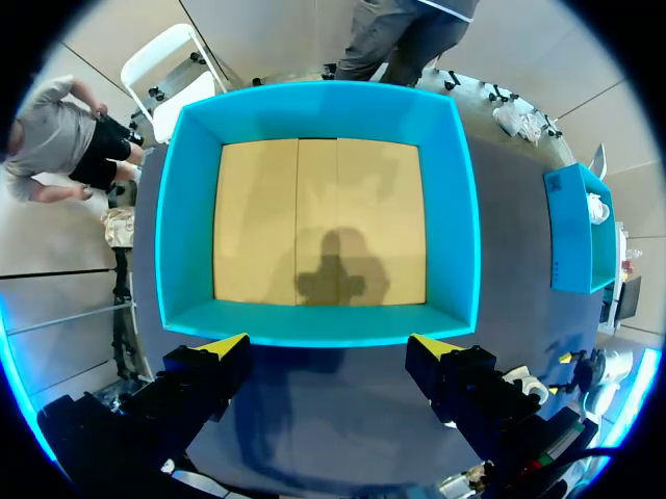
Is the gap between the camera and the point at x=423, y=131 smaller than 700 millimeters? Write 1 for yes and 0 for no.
1
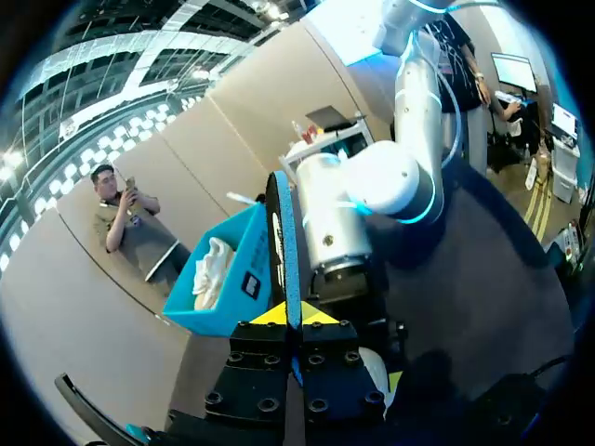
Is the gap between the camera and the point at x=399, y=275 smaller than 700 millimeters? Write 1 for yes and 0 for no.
1
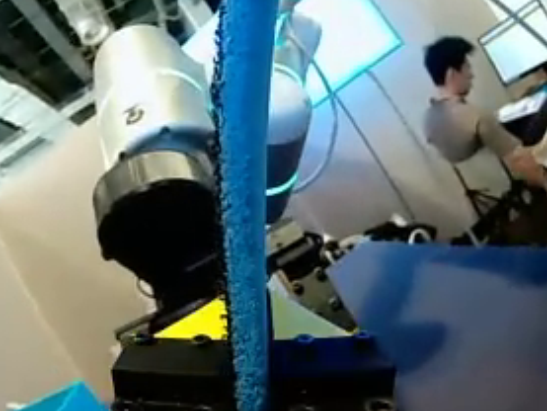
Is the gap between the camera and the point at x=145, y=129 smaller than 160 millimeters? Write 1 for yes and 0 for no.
0
